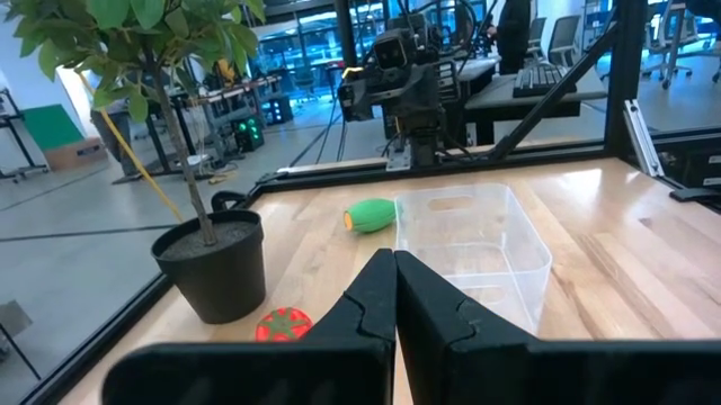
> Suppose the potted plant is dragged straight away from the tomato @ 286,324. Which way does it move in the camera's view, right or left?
Left
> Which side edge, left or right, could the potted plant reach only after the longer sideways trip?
Right
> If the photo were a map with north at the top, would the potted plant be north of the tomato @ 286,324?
Yes
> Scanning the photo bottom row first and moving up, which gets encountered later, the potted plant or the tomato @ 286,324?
The potted plant
